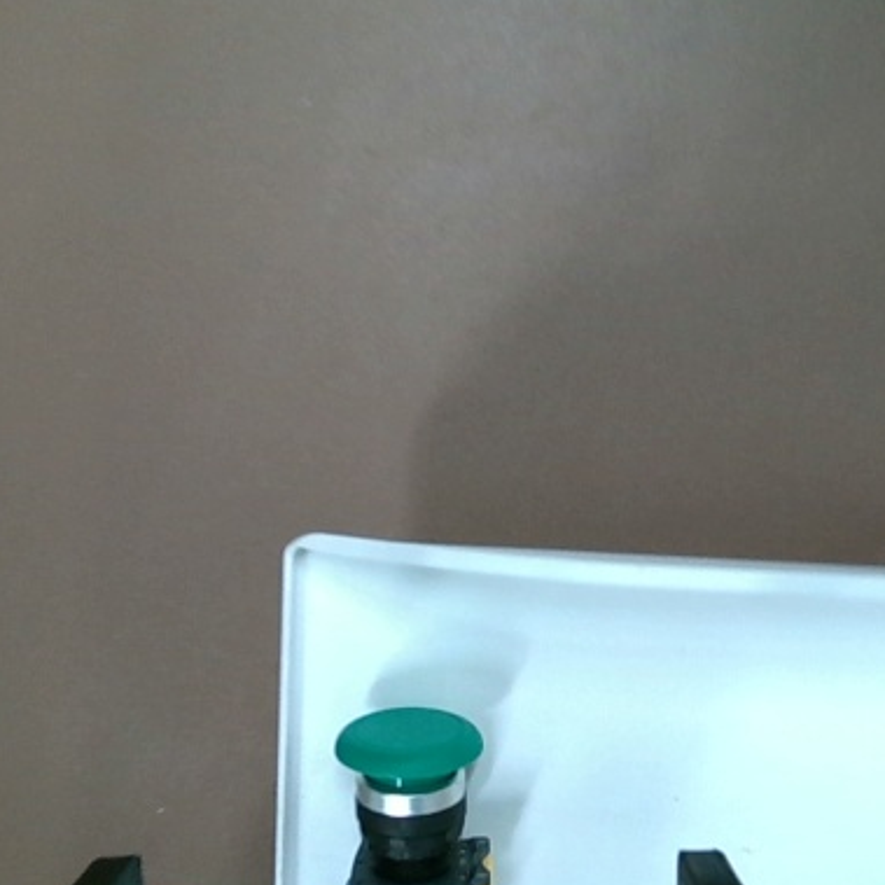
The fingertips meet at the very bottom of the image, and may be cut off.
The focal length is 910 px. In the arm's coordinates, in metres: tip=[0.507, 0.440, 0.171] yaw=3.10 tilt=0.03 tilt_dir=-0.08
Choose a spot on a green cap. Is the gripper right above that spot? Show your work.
Green cap: at (405, 748)
Going straight down, the gripper lands at: (434, 742)
Error right in the image ≈ -0.008 m
Error up in the image ≈ -0.001 m
Image right, in the arm's axes = (cos(yaw), sin(yaw)) = (cos(3.10), sin(3.10)) = (-0.999, 0.042)
Image up, in the arm's axes = (-sin(yaw), cos(yaw)) = (-0.042, -0.999)
Move = error right · image right + error up · image up = -0.008 · (-0.999, 0.042) + (-0.001) · (-0.042, -0.999) = (0.008, 0.001) m
Goal = tip + move = (0.507, 0.440) + (0.008, 0.001) = (0.515, 0.441) m
Length of the move = √(0.008² + 0.001²) = 0.008 m
Lined up (within 0.02 m)? 0.008 < 0.02, so yes
